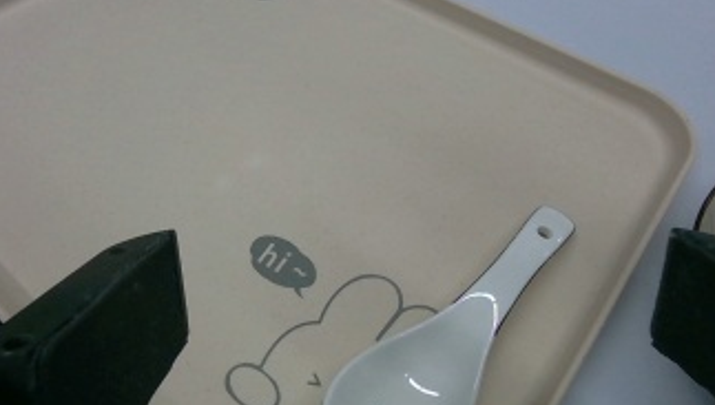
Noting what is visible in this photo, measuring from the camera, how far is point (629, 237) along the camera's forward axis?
0.642 ft

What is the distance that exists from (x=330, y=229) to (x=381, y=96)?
0.083 m

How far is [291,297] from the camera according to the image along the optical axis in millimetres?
188

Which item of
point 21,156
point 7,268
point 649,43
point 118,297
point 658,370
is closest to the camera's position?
point 118,297

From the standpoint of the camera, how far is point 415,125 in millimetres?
238

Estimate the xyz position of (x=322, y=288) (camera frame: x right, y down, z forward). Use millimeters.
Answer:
(-14, 34, 190)

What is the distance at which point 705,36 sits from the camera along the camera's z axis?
27.4 cm

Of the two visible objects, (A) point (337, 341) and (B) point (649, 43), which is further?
(B) point (649, 43)

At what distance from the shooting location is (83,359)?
0.211 ft

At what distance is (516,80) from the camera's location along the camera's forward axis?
10.02 inches

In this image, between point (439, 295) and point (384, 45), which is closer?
point (439, 295)

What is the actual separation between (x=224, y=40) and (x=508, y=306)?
0.214 metres

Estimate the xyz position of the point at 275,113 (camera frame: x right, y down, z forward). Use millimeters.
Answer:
(-41, -45, 246)

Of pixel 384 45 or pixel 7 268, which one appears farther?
pixel 384 45

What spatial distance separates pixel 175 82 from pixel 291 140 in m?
0.078

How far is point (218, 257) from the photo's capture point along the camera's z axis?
0.655ft

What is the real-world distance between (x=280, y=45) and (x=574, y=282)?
19.9 centimetres

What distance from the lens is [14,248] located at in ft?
0.675

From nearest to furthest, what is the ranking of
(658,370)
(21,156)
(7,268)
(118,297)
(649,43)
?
(118,297) → (658,370) → (7,268) → (21,156) → (649,43)

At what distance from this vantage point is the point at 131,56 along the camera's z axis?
275 millimetres

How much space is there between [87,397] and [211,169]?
0.170 metres

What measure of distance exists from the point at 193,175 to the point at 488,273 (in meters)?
0.138

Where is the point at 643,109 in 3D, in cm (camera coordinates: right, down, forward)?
(14.4, -4.7, 23.6)
